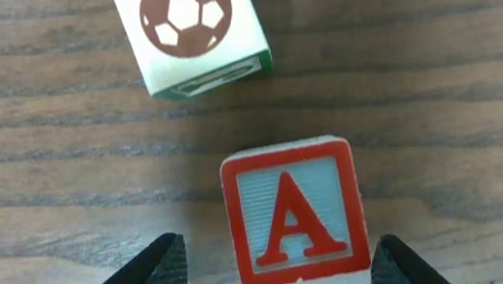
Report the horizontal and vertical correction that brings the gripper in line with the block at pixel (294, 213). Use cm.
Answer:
0.5 centimetres right, 1.1 centimetres up
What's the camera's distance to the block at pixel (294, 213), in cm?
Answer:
9.2 centimetres
